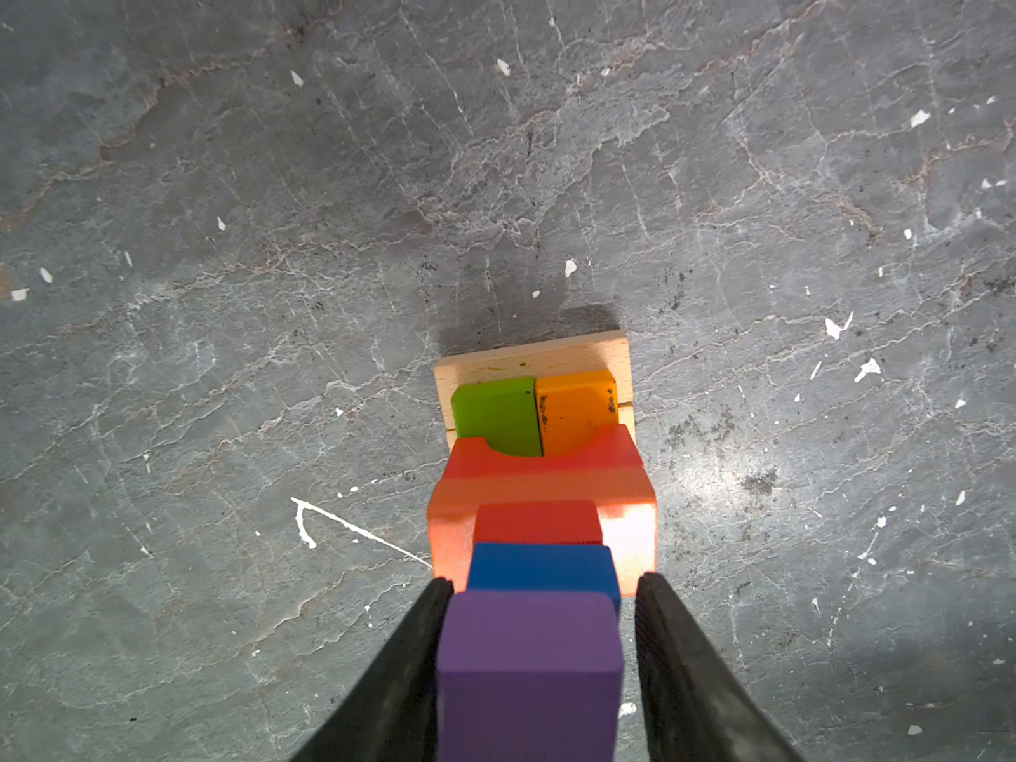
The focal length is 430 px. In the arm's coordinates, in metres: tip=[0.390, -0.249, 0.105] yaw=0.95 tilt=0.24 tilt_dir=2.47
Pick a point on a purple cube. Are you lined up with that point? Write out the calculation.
Purple cube: at (528, 660)
Going straight down, the gripper lands at: (542, 608)
Gap right in the image: about -0.002 m
Gap up in the image: about 0.015 m (as if seen from straight overhead; perspective puts the point's pixel below the landing spot)
Image right, in the arm's axes = (cos(yaw), sin(yaw)) = (cos(0.95), sin(0.95)) = (0.582, 0.813)
Image up, in the arm's axes = (-sin(yaw), cos(yaw)) = (-0.813, 0.582)
Move = gap right * image right + gap up * image up = -0.002 * (0.582, 0.813) + 0.015 * (-0.813, 0.582) = (-0.013, 0.007) m
Goal = tip + move = (0.390, -0.249) + (-0.013, 0.007) = (0.377, -0.242) m
Distance to move = sqrt((-0.013)^2 + 0.007^2) = 0.015 m
Lined up (within 0.02 m)? 0.015 < 0.02, so yes
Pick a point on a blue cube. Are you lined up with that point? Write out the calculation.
Blue cube: at (541, 567)
Going straight down, the gripper lands at: (542, 608)
Gap right in the image: about 0.000 m
Gap up in the image: about 0.014 m
Image right, in the arm's axes = (cos(yaw), sin(yaw)) = (cos(0.95), sin(0.95)) = (0.582, 0.813)
Image up, in the arm's axes = (-sin(yaw), cos(yaw)) = (-0.813, 0.582)
Move = gap right * image right + gap up * image up = 0.000 * (0.582, 0.813) + 0.014 * (-0.813, 0.582) = (-0.011, 0.008) m
Goal = tip + move = (0.390, -0.249) + (-0.011, 0.008) = (0.379, -0.241) m
Distance to move = sqrt((-0.011)^2 + 0.008^2) = 0.014 m
Lined up (within 0.02 m)? 0.014 < 0.02, so yes
